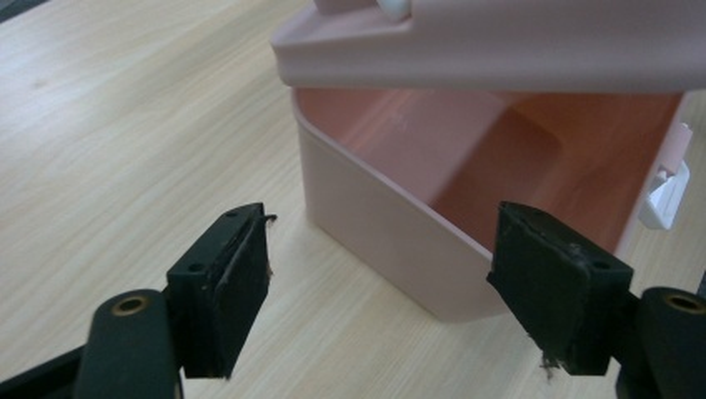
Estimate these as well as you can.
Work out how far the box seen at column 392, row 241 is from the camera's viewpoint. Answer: 0.204 metres, roughly.
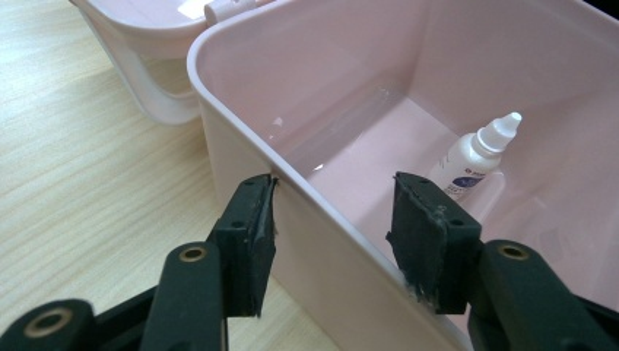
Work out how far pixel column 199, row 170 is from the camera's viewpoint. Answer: 0.227 metres, roughly.
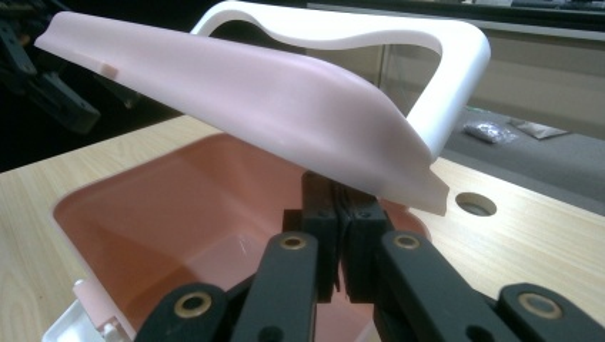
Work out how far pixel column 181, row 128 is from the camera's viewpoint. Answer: 0.595 metres, roughly.
